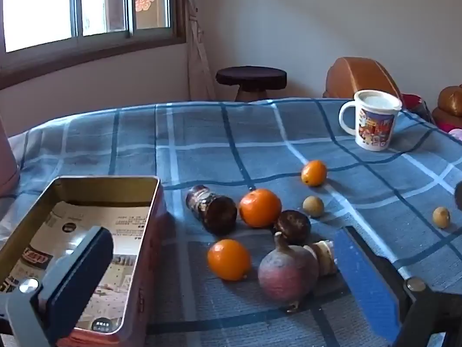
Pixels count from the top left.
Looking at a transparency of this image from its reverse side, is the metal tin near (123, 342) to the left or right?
Right
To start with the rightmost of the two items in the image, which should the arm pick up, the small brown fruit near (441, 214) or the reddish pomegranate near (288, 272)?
The small brown fruit
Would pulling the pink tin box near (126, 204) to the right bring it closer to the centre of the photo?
Yes
